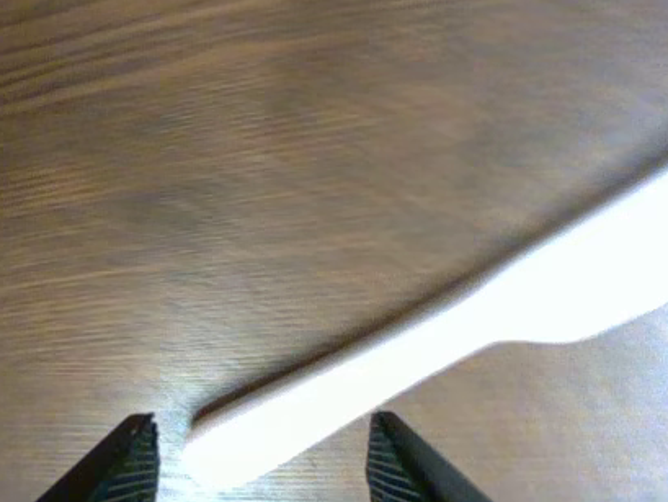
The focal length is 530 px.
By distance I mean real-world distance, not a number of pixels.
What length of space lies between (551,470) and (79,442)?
139mm

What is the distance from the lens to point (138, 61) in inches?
4.22

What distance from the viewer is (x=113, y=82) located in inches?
4.30

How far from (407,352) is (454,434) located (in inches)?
1.16

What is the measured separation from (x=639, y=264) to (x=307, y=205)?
0.07 metres

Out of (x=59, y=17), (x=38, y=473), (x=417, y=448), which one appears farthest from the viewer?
(x=38, y=473)

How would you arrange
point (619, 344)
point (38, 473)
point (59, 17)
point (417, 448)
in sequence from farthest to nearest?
point (38, 473) > point (619, 344) > point (59, 17) > point (417, 448)

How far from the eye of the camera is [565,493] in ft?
0.50

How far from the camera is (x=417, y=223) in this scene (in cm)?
12.1

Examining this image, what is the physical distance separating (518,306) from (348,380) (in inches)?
1.79

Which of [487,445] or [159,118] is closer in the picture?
[159,118]

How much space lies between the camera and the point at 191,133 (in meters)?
0.11

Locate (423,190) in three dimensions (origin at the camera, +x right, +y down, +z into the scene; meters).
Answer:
(0.019, -0.013, 0.117)

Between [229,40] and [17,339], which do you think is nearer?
[229,40]

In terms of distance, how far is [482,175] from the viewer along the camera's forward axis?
11.5 centimetres

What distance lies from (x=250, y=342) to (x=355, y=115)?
0.06m

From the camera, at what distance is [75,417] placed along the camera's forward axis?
153 millimetres

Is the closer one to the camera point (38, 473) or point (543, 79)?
point (543, 79)

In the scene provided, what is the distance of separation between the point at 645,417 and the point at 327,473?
0.275 ft

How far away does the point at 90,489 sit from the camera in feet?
0.20

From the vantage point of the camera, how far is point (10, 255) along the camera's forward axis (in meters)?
0.13

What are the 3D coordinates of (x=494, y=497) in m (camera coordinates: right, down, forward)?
(0.045, 0.070, 0.156)

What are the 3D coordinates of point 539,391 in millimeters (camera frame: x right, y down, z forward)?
(51, 35, 139)
